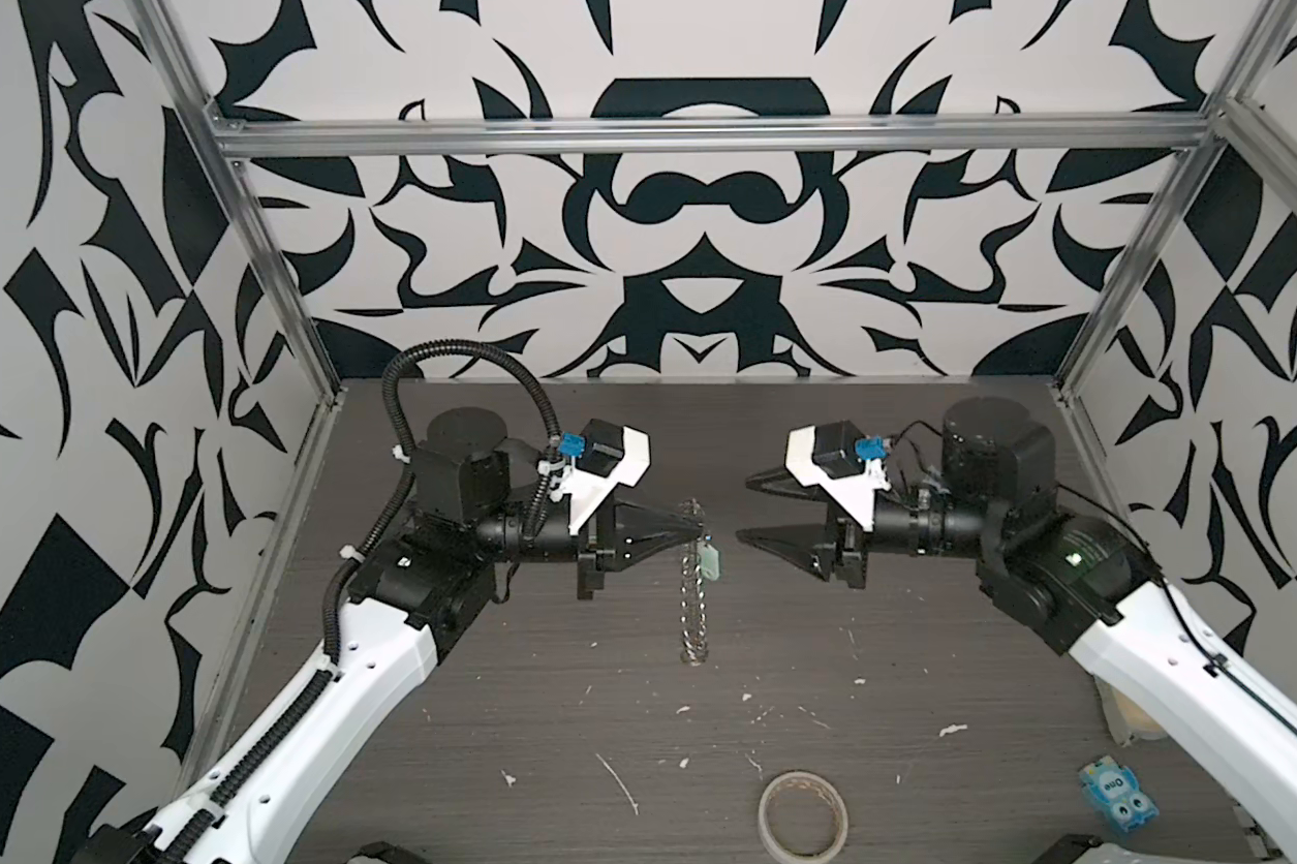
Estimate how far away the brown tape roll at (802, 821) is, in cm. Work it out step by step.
Opposite edges: (755, 821), (848, 821)
True size ≈ 10.0 cm
Apparent size = 848 − 755 = 93 px
Focal length ≈ 780 px
Distance = focal length × true size ÷ apparent size = 780 × 10.0 ÷ 93 = 83.9 cm
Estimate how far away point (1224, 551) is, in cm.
94.2
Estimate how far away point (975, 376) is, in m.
1.271
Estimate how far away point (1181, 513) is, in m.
1.016
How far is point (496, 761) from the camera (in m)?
0.874
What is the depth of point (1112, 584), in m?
0.494
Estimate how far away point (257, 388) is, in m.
1.077
